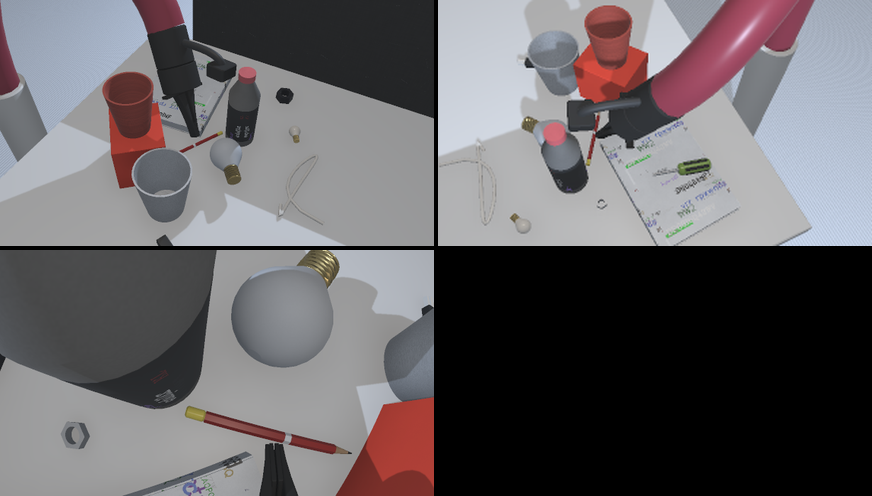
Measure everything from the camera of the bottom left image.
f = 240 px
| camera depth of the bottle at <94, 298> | 2.7 centimeters |
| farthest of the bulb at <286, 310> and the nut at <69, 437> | the nut |
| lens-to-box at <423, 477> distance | 8.0 centimeters |
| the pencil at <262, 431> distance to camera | 13.8 centimeters |
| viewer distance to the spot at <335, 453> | 14.1 centimeters |
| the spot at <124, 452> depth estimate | 13.5 centimeters |
